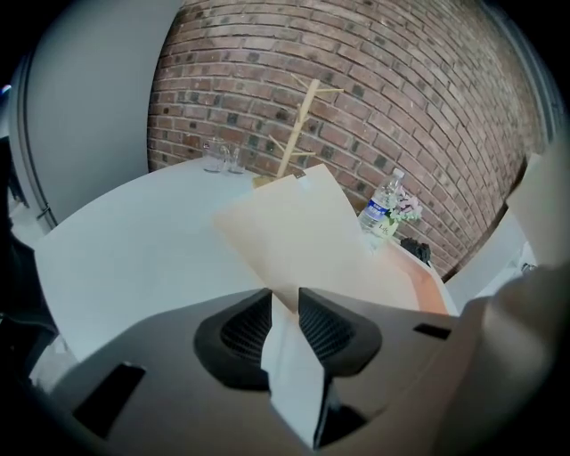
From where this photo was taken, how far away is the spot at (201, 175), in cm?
34.5 cm
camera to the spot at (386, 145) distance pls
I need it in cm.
36.2 cm
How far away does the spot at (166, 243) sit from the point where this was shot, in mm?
162 mm
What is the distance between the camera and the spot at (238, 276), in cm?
17.6 cm
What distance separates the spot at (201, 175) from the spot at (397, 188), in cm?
57.1 cm
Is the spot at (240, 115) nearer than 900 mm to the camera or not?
yes
